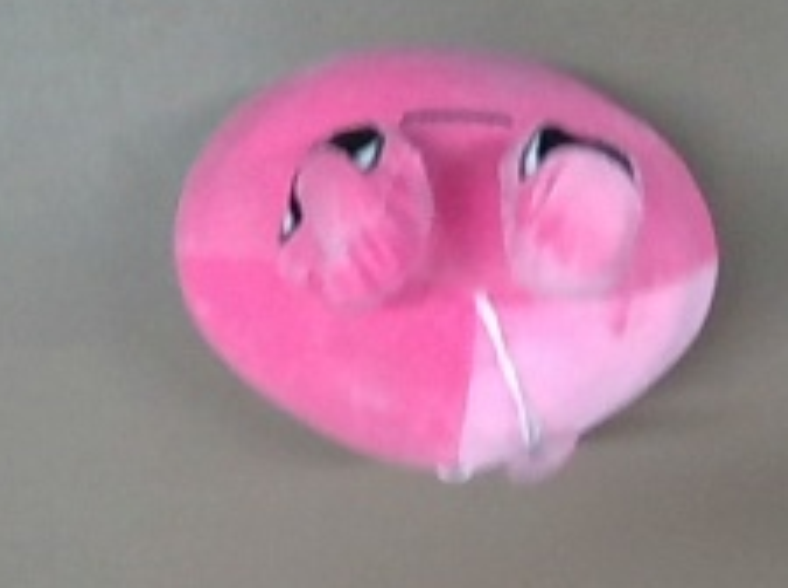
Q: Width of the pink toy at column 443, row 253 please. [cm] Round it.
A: 17 centimeters
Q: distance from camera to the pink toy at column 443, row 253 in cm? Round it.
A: 41 centimeters
